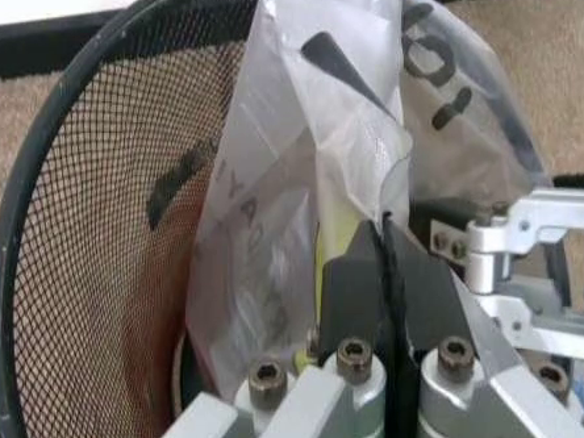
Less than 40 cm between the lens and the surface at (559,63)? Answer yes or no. no
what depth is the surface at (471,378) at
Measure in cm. 8.0 cm
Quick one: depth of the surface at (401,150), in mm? 138 mm
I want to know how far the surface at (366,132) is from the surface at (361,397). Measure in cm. 7.7 cm
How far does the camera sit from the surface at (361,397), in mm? 80 mm
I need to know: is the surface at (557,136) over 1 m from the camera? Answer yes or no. no
